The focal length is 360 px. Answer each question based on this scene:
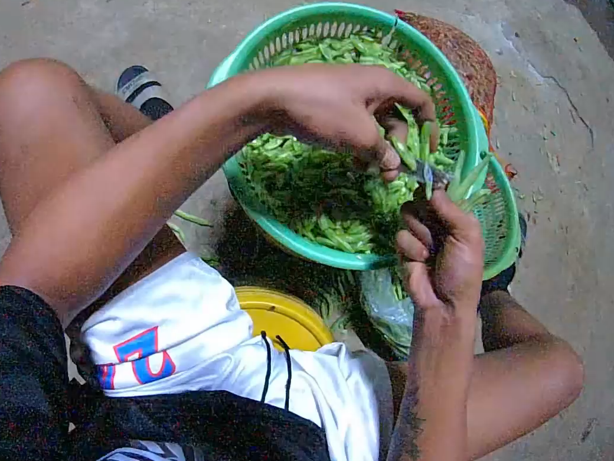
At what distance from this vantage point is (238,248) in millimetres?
795

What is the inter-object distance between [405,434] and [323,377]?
5.62 inches

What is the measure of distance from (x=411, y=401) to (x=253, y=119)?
0.298 meters

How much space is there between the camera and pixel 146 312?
1.066 ft

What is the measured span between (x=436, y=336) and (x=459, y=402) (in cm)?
8.1

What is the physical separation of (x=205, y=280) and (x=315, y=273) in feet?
1.404

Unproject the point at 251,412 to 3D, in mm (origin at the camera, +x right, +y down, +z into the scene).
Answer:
(-52, 191, 346)

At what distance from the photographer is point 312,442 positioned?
0.358m

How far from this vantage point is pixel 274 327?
22.99 inches

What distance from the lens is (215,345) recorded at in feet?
1.224

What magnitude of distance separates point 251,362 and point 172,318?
4.22 inches

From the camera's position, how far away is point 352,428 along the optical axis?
38.8 centimetres

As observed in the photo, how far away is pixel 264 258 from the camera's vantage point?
31.69 inches

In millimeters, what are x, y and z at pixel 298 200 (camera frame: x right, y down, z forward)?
(-9, -33, 411)

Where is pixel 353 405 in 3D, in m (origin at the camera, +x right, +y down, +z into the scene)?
(0.065, 0.209, 0.406)

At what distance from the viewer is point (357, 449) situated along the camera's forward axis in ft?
1.229

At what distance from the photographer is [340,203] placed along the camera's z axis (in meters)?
0.388
